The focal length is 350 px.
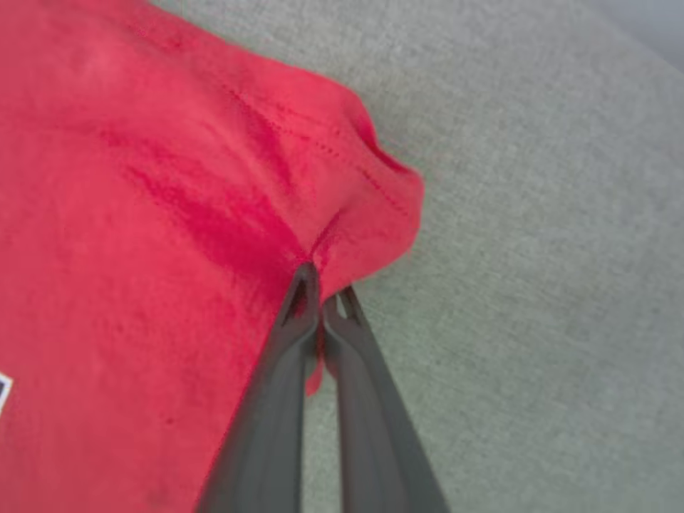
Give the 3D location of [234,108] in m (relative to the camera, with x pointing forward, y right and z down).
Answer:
(0.112, -0.036, -0.049)

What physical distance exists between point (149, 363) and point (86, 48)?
108mm

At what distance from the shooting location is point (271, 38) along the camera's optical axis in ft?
0.371

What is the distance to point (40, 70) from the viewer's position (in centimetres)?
10.4

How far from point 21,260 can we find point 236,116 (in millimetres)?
90

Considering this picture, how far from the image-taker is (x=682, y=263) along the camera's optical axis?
139 millimetres

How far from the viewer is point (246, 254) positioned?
118 millimetres

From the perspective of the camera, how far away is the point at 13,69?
4.04 inches

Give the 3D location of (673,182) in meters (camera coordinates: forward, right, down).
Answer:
(0.136, 0.126, -0.028)

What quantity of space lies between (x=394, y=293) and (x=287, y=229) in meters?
0.044

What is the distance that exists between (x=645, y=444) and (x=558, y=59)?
0.156 m

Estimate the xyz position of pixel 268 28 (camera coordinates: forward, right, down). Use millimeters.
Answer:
(113, -25, -77)

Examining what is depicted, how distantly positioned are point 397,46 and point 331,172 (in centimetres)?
5.0

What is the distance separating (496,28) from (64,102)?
0.498 ft

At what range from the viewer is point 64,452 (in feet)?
0.388

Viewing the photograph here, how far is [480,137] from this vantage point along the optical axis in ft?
0.409

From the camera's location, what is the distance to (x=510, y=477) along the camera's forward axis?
139mm

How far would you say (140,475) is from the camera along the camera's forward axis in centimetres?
12.2
